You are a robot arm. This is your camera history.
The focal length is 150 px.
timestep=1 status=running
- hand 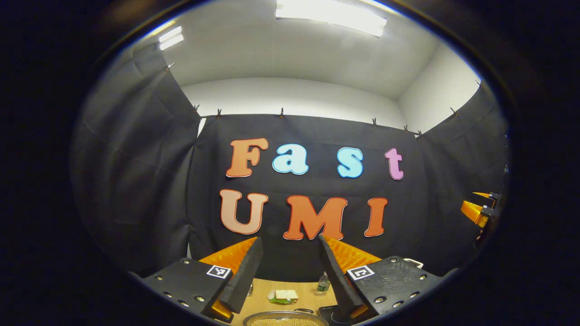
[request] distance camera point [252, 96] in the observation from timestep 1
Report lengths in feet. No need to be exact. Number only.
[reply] 5
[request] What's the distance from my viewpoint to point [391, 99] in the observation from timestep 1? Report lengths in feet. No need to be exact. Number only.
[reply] 6
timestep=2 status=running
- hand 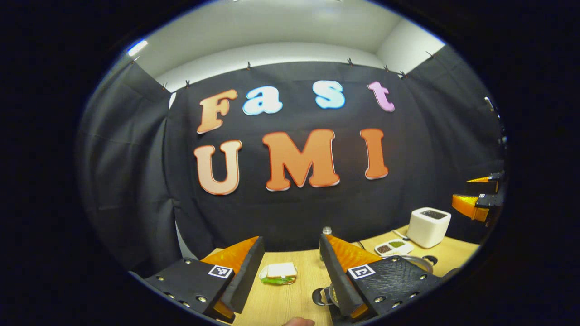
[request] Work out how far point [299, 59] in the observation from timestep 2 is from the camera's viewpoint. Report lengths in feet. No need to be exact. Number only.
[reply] 2
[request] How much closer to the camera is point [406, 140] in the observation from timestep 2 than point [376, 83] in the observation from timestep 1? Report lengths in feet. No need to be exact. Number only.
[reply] 3
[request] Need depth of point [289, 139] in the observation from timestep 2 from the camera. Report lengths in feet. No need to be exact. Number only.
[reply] 2
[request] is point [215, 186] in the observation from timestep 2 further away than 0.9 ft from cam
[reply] yes
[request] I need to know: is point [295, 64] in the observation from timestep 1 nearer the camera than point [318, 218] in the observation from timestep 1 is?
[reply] no
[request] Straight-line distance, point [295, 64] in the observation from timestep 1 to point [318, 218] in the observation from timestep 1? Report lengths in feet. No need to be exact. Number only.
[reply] 7
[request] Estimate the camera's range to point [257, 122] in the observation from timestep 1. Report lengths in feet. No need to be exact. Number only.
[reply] 3
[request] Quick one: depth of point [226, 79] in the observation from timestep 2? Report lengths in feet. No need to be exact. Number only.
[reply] 2
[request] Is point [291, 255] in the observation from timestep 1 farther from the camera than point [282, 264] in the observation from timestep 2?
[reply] yes
